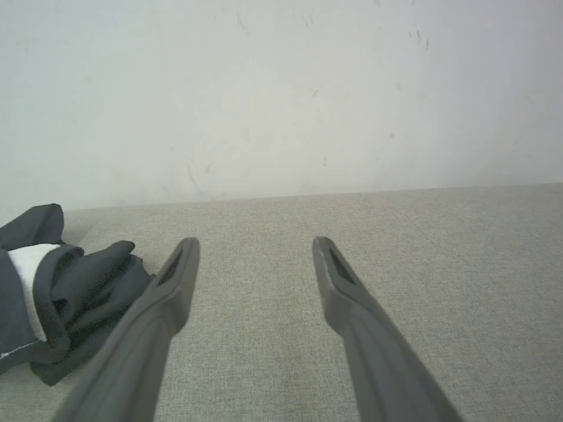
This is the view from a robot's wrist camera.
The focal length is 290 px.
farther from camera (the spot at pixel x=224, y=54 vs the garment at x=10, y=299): the spot at pixel x=224, y=54
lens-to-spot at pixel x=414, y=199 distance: 0.433m
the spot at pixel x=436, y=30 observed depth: 0.478m
